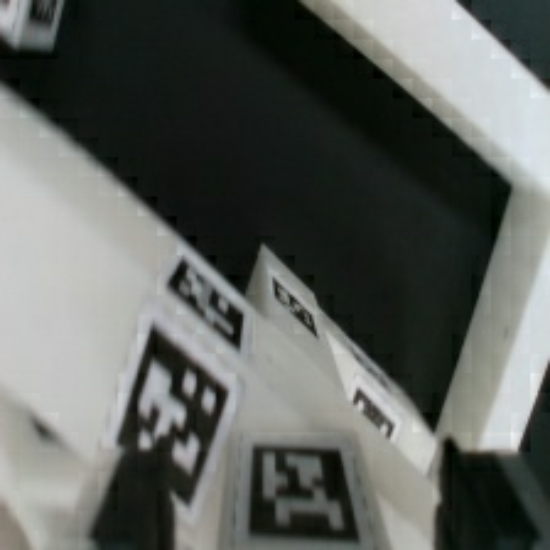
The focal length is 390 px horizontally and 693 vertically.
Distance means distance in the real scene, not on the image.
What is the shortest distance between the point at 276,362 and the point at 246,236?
8.1cm

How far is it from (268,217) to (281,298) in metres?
0.042

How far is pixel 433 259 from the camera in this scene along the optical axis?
20.1 centimetres

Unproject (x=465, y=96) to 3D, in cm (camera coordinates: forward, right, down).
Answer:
(16.0, 7.7, -4.0)

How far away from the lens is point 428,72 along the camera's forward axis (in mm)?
157

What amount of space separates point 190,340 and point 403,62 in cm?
10.7

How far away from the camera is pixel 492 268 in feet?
0.663

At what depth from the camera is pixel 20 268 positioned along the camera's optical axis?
0.105 meters

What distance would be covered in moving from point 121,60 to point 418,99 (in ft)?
0.446

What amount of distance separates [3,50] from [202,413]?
0.430ft

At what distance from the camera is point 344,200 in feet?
0.624

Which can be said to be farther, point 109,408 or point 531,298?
point 531,298

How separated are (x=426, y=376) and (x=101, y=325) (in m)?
0.166

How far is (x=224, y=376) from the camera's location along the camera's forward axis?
0.107m

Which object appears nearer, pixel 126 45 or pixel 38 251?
pixel 38 251

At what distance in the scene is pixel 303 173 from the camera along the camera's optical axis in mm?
185

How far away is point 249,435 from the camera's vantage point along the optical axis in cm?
10.7

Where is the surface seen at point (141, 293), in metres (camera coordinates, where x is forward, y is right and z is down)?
(0.108, -0.038, 0.004)

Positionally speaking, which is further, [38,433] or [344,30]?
[344,30]

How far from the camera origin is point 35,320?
0.352 feet

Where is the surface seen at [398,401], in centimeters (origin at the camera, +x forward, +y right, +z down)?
(18.6, 5.7, 3.5)
